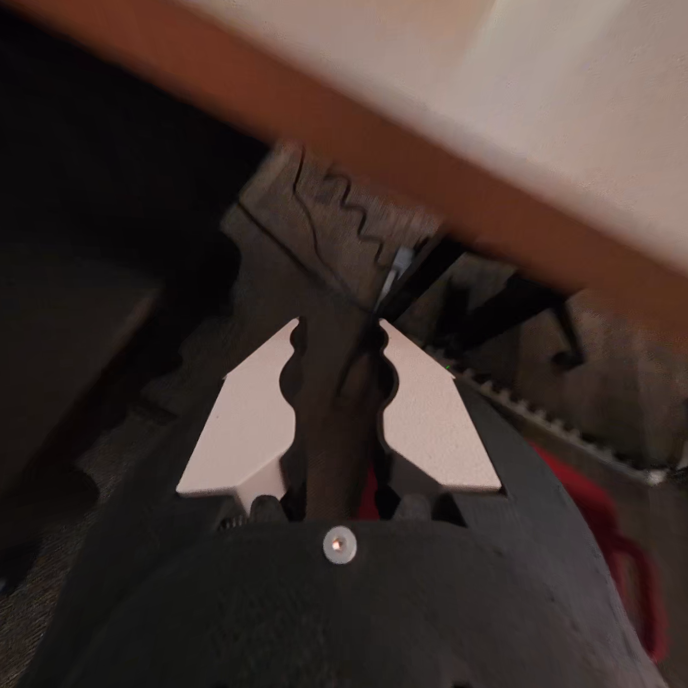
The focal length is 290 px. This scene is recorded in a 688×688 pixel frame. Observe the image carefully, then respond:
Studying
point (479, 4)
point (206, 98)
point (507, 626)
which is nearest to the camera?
point (507, 626)

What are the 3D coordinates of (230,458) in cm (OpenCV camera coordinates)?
(-2.7, 2.7, 6.9)

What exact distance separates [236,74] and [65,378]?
14.6 cm

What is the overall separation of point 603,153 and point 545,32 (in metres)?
0.079

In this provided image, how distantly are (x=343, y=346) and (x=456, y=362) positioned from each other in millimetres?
343

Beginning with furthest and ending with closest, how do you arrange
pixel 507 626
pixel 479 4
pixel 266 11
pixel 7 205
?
pixel 7 205 → pixel 479 4 → pixel 266 11 → pixel 507 626

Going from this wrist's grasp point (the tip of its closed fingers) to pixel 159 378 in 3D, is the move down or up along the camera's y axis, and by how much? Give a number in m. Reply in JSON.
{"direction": "down", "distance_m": 0.095}

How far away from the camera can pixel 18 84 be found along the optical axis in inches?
6.93

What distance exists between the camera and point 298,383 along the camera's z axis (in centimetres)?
11.1

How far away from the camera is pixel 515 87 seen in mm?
114

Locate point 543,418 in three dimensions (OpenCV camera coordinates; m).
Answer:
(0.640, 0.239, 0.927)

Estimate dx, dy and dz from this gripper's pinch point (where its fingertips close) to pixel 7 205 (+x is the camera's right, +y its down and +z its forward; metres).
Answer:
(-0.179, -0.061, 0.001)

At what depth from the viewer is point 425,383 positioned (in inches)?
3.61

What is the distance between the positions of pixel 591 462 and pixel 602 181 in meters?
1.163

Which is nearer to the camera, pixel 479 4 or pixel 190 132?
pixel 479 4

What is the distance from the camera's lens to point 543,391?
962 millimetres

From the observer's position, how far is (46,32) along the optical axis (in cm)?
18.6

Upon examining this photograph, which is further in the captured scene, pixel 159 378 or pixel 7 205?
pixel 159 378

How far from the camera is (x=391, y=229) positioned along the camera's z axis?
3.398ft

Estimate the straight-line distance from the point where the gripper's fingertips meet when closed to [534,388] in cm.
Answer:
103.5

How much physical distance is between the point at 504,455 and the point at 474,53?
0.491ft

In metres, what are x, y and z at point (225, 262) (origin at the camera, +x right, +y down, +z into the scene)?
(-0.185, -0.127, 0.450)

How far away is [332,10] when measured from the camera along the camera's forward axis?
0.099 m

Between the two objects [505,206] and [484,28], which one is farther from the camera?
[484,28]

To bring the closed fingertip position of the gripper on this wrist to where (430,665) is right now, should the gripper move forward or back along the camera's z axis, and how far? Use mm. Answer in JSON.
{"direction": "back", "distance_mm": 115}

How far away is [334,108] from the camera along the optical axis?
0.097m

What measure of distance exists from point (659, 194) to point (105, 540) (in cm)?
20.1
